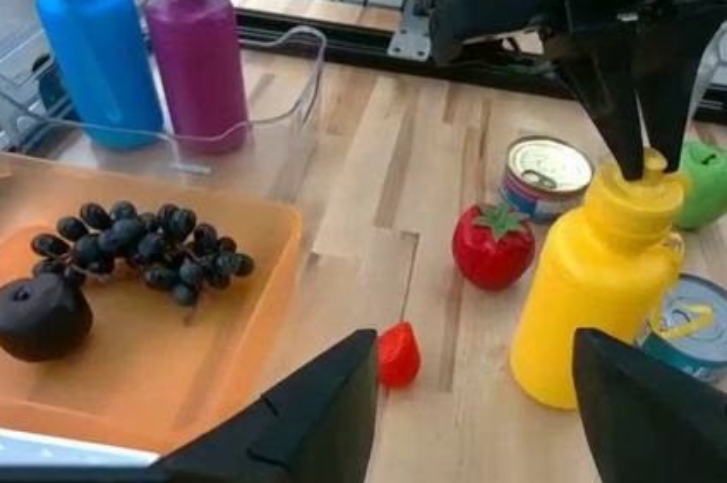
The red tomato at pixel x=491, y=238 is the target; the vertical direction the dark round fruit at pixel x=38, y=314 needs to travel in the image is up.
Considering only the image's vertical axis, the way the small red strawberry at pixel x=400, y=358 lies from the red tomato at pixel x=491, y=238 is down.
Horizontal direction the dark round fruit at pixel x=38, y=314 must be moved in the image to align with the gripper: right.
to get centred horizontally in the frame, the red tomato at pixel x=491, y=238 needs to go left.
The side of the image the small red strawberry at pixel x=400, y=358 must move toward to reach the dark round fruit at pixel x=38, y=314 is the left.
